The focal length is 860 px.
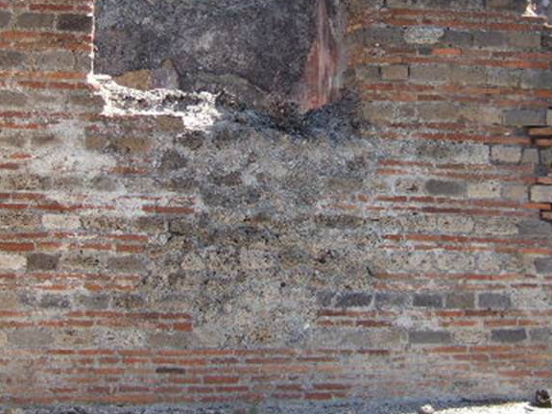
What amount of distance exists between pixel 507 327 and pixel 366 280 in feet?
3.06

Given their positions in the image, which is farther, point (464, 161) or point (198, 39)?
point (198, 39)

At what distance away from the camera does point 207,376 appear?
5024 millimetres

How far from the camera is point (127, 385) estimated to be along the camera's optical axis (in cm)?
493

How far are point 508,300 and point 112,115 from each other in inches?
103

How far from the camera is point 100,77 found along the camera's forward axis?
4.98 m

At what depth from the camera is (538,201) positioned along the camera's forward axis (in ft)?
17.4

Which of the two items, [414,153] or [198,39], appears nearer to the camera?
[414,153]

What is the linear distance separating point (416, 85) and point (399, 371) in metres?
1.71

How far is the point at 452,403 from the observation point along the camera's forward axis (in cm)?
527

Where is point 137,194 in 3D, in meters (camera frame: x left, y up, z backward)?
(0.78, 0.07, -4.86)

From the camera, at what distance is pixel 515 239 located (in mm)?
5291

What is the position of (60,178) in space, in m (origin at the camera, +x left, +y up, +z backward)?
(1.20, 0.16, -4.76)

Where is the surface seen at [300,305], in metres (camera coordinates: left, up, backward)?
(-0.14, -0.58, -5.10)

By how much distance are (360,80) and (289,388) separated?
186 cm

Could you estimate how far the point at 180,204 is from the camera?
491 centimetres

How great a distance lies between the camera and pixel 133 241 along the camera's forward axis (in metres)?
4.86

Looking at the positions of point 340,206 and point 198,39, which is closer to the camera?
point 340,206

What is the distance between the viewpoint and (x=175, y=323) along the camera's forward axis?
4947mm

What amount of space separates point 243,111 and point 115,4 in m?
4.70

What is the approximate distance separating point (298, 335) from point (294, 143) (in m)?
1.12
